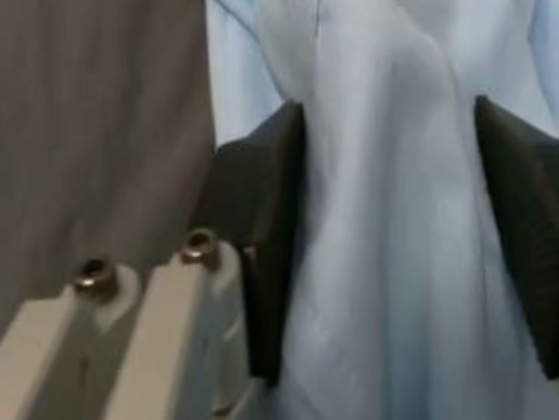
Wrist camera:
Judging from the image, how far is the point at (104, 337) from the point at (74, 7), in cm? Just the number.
18.3
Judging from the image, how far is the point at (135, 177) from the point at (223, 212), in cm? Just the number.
11.4
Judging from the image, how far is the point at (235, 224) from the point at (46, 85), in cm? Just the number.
15.8
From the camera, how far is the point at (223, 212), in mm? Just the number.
105
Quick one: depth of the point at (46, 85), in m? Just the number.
0.225
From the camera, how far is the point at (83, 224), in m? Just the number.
0.207
